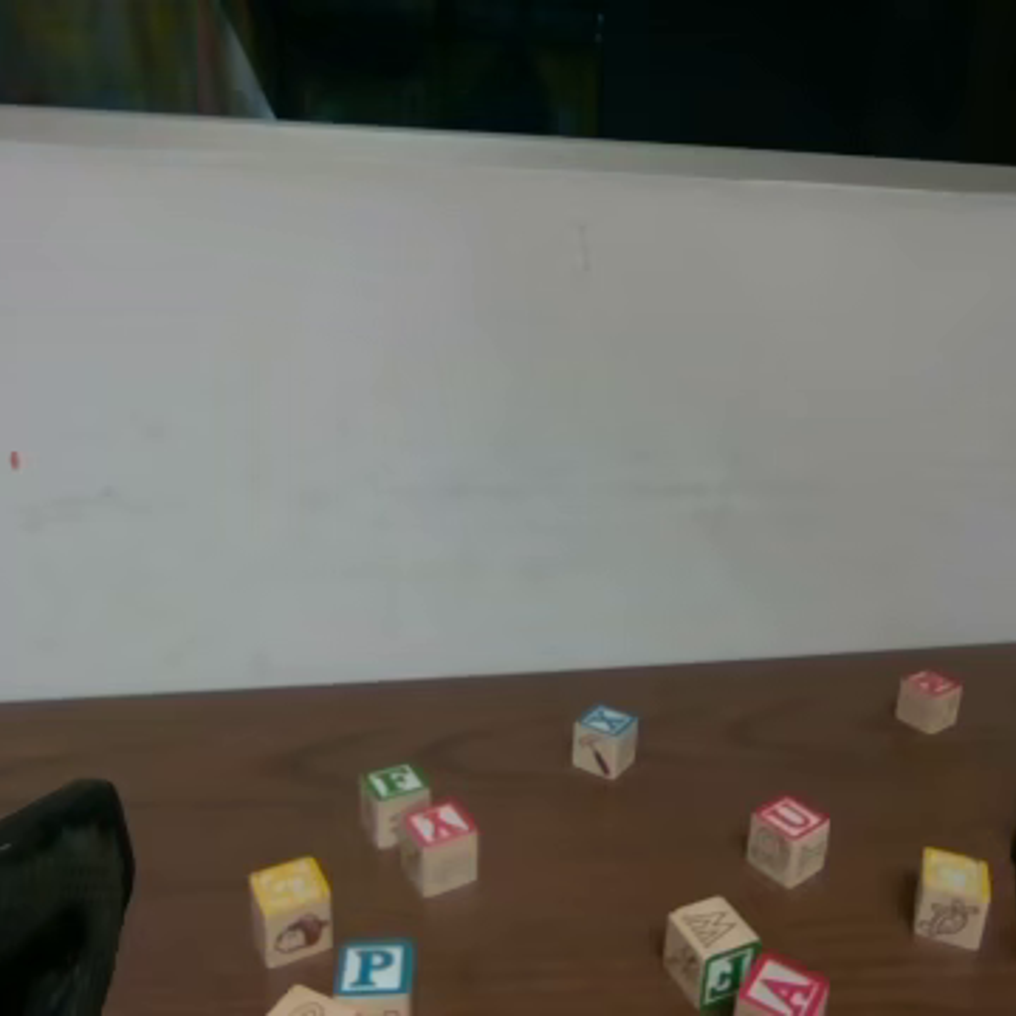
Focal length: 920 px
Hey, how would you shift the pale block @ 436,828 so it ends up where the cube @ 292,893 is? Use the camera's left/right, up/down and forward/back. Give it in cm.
left 5.8 cm, down 1.3 cm, back 4.9 cm
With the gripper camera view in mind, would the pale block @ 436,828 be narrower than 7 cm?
yes
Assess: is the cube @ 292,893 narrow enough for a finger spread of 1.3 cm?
no
